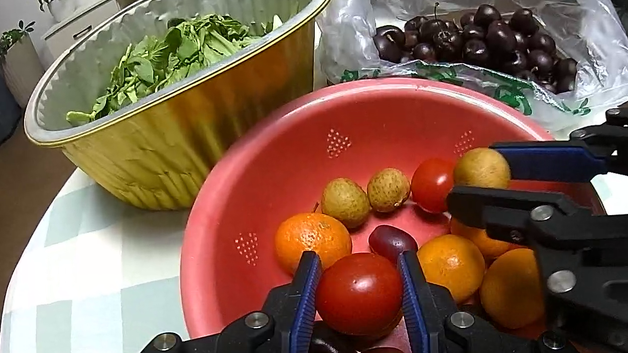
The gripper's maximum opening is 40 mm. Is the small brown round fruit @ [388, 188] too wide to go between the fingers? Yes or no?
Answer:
no
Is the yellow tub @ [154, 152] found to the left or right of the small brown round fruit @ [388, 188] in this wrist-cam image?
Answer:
left
